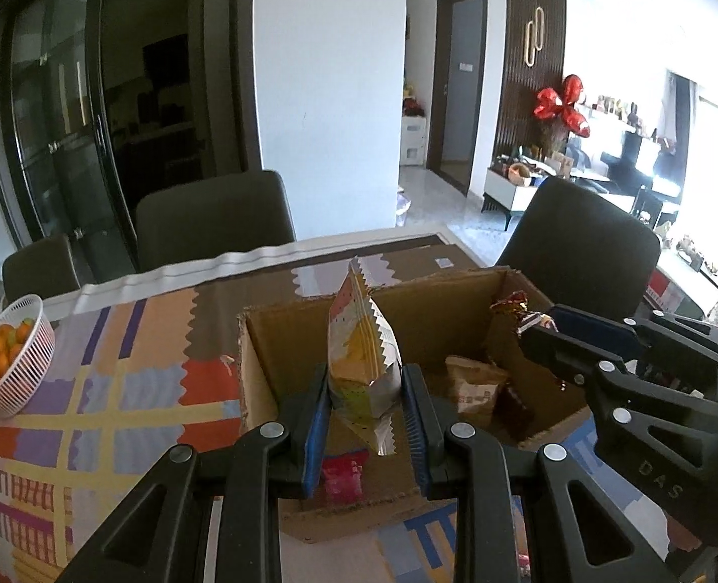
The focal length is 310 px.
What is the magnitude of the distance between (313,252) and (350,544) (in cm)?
46.2

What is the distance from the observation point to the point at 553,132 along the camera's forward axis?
6.335 ft

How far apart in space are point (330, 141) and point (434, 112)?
2436 mm

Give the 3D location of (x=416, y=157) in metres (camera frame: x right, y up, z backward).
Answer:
(0.665, 1.566, -3.330)

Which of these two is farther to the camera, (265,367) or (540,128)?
(540,128)

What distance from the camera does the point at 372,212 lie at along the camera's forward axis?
1.439 meters

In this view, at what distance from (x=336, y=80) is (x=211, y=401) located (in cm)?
118.6

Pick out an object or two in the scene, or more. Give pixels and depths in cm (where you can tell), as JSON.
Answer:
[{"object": "colourful tablecloth", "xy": [119, 394], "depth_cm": 30.1}, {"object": "candy", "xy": [511, 301]}, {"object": "brown packet", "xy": [473, 385], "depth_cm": 26.6}, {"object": "pink packet", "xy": [342, 475], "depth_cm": 23.9}, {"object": "open cardboard box", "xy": [289, 350], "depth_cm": 24.2}]

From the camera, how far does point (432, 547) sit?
195 mm

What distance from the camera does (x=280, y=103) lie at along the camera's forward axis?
1011 millimetres

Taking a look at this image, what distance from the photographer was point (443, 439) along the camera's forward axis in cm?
7.5

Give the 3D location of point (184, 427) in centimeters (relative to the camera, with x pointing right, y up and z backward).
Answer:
(-19.6, -15.1, -28.1)

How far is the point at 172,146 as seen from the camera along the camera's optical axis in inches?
87.97

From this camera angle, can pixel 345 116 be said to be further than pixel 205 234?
Yes

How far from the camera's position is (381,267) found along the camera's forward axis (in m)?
0.515

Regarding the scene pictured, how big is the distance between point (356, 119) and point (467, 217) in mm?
1508

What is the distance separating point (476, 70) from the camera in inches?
94.58
